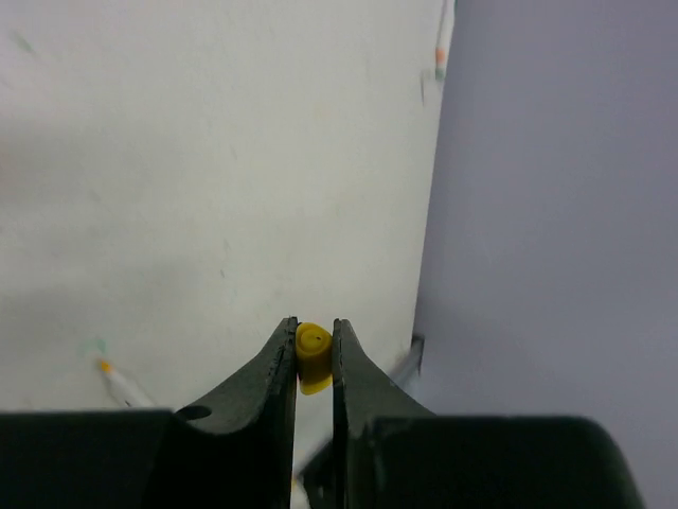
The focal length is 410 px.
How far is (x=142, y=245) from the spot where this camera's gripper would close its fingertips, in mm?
143

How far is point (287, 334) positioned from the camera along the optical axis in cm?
12.8

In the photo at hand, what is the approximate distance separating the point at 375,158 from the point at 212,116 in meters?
0.248

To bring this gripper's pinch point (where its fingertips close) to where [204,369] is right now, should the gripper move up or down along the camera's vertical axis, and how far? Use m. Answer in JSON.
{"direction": "down", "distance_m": 0.057}

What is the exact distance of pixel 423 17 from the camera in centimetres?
51.8

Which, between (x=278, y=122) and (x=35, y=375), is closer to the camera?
(x=35, y=375)

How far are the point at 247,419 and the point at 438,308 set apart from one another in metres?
0.727

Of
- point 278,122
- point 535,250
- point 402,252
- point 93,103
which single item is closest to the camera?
point 93,103

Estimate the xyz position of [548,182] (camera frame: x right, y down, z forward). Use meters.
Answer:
(0.315, -0.116, 0.638)

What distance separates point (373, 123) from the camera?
45.7 cm

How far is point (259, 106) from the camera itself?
0.972 feet

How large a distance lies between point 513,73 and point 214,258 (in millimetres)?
567

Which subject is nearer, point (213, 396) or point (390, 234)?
point (213, 396)

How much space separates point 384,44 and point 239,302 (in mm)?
316

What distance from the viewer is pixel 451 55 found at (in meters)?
0.668

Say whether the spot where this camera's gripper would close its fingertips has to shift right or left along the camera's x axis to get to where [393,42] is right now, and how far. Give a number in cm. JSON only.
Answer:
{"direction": "right", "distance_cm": 6.2}

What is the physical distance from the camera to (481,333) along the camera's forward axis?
2.422ft

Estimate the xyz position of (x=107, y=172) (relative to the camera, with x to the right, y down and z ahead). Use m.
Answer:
(-0.122, -0.044, 0.210)

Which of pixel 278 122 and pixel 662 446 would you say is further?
pixel 662 446

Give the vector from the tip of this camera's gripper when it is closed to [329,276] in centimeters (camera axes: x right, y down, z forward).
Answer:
(-0.8, -0.5, 28.9)

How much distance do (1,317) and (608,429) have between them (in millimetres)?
799

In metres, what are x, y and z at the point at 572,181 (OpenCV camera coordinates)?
(0.344, -0.115, 0.622)

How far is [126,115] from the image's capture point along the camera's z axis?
0.696 feet

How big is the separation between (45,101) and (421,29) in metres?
0.464

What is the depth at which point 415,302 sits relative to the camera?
789 millimetres

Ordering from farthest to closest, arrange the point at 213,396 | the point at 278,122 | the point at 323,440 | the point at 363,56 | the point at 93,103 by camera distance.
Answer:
1. the point at 323,440
2. the point at 363,56
3. the point at 278,122
4. the point at 93,103
5. the point at 213,396

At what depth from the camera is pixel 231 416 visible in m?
0.073
